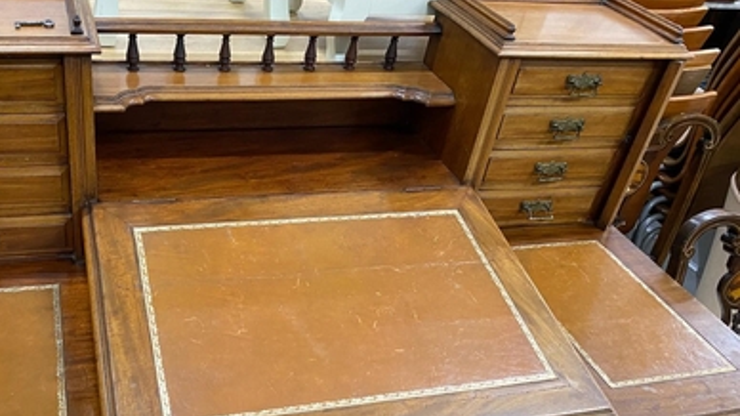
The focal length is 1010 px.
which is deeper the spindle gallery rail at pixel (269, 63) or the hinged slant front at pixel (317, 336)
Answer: spindle gallery rail
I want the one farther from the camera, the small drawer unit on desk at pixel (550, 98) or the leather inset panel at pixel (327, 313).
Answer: small drawer unit on desk
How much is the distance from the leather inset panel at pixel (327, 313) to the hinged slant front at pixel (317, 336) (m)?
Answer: 0.05
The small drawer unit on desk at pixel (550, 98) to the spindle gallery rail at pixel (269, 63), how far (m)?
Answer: 0.46
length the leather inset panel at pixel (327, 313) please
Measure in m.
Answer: 0.51
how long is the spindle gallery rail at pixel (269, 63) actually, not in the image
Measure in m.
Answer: 0.51
